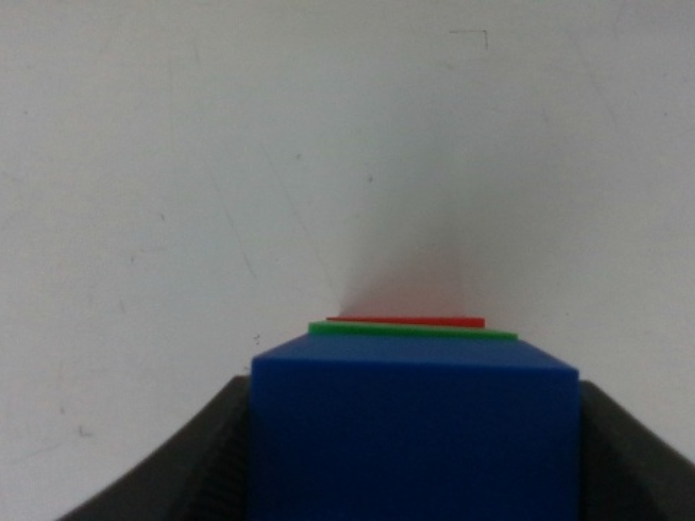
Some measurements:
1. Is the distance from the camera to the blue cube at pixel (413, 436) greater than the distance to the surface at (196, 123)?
no
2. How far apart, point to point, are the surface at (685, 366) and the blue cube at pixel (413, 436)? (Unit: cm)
18.8 cm
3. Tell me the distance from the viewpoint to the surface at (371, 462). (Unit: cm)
10.6 cm
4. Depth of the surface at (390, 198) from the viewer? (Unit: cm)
26.0 cm
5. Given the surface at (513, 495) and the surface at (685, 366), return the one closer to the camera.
the surface at (513, 495)
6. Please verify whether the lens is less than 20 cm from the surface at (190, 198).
no
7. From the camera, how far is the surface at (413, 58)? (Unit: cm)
26.8 cm
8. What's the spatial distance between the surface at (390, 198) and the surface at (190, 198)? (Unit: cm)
7.9 cm
